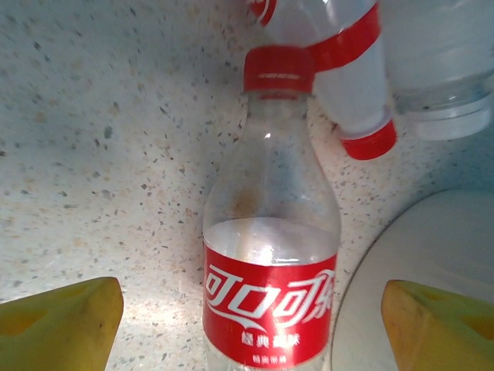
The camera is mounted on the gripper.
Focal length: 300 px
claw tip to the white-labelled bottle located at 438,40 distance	14.1 centimetres.
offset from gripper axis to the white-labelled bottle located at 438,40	8.6 centimetres right / 7.0 centimetres up.
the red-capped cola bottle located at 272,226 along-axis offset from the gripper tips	3.3 centimetres.
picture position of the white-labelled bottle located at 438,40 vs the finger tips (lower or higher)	Higher.
